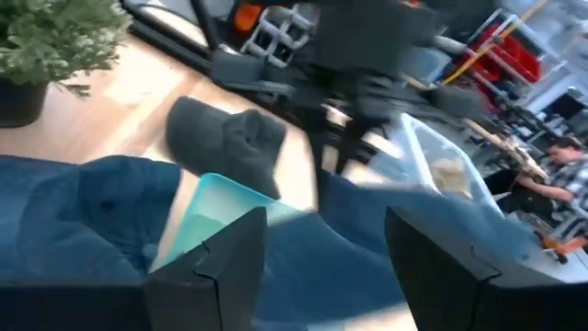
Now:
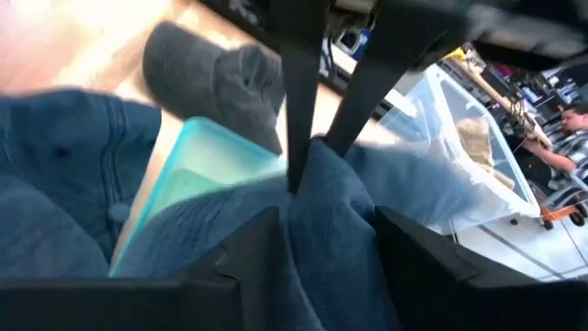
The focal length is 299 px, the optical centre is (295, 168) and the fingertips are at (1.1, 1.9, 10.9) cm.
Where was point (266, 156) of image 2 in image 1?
[267, 202]
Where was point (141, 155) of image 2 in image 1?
[164, 205]
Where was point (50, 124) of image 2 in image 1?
[102, 183]
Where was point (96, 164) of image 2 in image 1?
[132, 213]
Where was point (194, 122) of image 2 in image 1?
[208, 176]
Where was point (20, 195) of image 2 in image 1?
[86, 236]
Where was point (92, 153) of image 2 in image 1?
[130, 204]
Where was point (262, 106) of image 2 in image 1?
[262, 159]
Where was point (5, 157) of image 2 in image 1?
[71, 210]
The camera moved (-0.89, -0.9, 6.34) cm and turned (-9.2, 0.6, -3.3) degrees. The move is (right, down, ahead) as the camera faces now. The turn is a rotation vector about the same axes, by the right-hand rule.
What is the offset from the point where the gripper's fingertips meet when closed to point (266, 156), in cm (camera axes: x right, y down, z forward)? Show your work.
Match in image 1: (267, 202)
Lens distortion: small
Without the rotation = (267, 202) rotated by (9.2, -0.6, 3.3) degrees = (263, 152)
Shift in y = 152 − 156 = -4 px, too small to triangulate
Depth ≈ 29.2 cm
Right of the camera = (x − centre x) × depth / focal length = (266 − 295) × 29.2 / 299 = -2.8 cm
Down from the camera = (y − centre y) × depth / focal length = (156 − 168) × 29.2 / 299 = -1.2 cm
From the fingertips = (right, down, depth) − fingertips = (-2.8, -1.2, 29.2) − (1.1, 1.9, 10.9) = (-3.9, -3.1, 18.3) cm
Would closing now pinch that exact spot? no
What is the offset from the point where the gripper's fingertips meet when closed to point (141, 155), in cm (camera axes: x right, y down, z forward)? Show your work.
Match in image 1: (164, 205)
Lens distortion: small, but the shift is too small to rely on once the turn is undone
Depth ≈ 26.6 cm
Right of the camera ≈ -13.9 cm
Down from the camera ≈ -1.1 cm
From the fingertips = (right, down, depth) − fingertips = (-13.9, -1.1, 26.6) − (1.1, 1.9, 10.9) = (-15.0, -3.0, 15.7) cm
Would closing now pinch that exact spot? no
